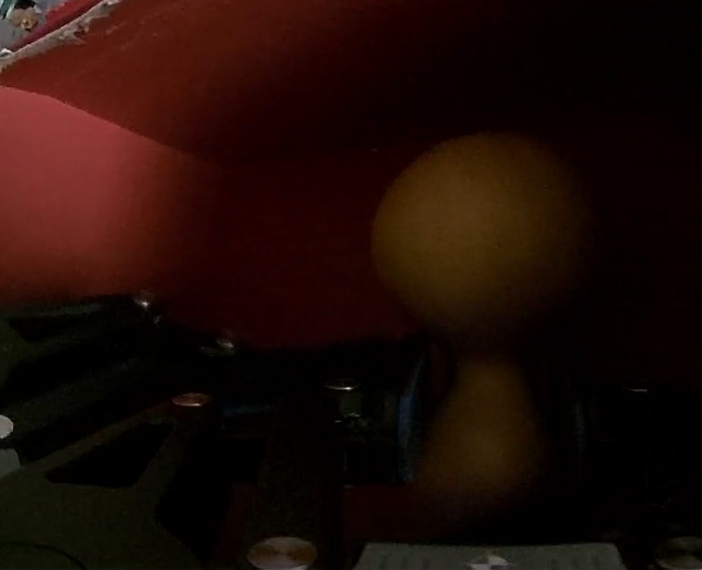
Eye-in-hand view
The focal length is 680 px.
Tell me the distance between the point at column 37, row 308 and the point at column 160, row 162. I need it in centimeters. 14.1 centimeters
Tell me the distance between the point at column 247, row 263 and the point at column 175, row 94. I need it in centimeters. 8.6 centimeters
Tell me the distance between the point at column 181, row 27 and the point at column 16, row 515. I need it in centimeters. 14.7 centimeters
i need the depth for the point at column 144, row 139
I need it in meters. 0.282 meters
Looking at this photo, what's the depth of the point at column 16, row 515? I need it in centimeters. 6.4 centimeters
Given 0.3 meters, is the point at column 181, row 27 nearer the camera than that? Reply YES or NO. YES
